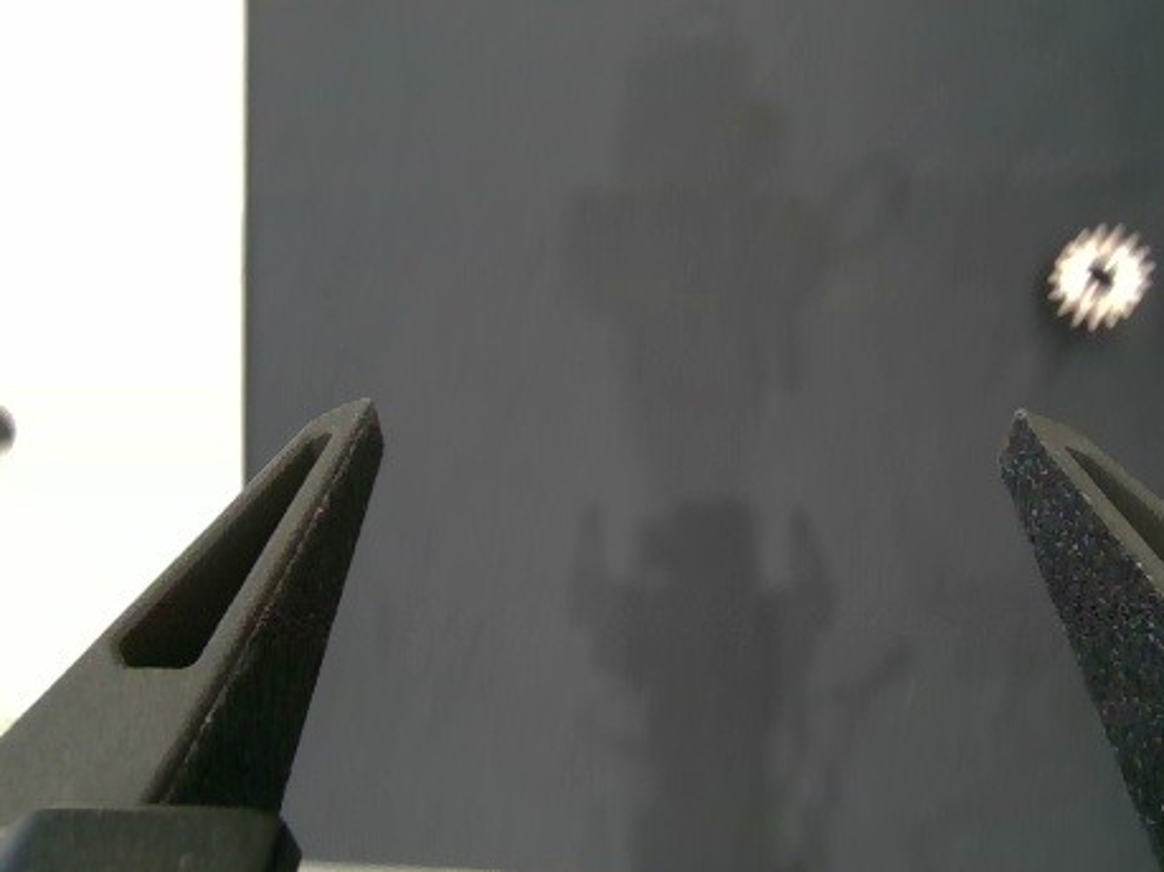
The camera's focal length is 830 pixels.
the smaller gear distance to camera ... 388 mm
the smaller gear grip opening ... 47 mm
